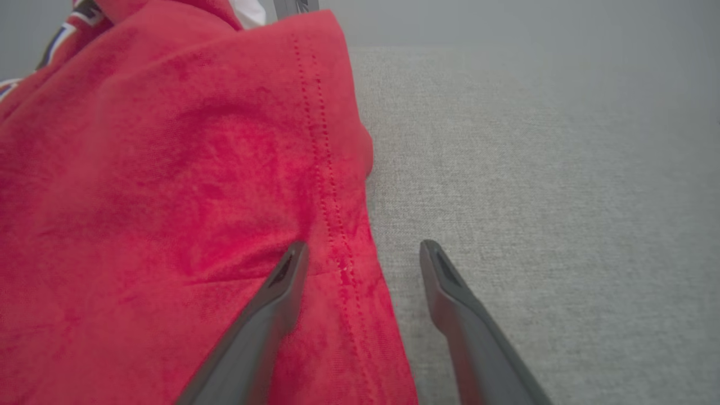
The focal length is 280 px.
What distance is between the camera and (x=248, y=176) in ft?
0.325

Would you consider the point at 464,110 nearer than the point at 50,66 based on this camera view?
No

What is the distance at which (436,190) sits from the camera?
12.8cm

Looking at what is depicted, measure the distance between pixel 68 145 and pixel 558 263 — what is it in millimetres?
185

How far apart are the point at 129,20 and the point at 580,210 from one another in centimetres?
19.1

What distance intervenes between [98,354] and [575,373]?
0.149 meters

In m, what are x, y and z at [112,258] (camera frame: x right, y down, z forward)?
(-0.083, 0.012, 0.092)

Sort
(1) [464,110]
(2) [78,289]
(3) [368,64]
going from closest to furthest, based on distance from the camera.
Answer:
(2) [78,289] → (1) [464,110] → (3) [368,64]

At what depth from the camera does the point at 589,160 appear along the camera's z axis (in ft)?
0.462

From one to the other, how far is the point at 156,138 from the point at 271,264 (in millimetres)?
55

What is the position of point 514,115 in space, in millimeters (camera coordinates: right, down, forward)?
(93, -65, 164)

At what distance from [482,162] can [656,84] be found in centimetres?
18.7

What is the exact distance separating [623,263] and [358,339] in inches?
4.30

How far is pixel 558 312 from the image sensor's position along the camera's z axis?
97mm

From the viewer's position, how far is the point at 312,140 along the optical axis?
0.102m

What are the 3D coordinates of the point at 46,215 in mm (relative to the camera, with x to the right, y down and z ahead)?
(-106, -3, 90)

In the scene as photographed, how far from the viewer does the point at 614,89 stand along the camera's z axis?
7.36 inches

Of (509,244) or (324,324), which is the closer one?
(324,324)

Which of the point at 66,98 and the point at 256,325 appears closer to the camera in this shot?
the point at 256,325

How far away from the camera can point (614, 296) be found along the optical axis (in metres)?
0.100

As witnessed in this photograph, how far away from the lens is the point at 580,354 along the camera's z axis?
89 millimetres

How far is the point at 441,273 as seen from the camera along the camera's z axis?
0.294 ft

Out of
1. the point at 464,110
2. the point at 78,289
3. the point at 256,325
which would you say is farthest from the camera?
the point at 464,110
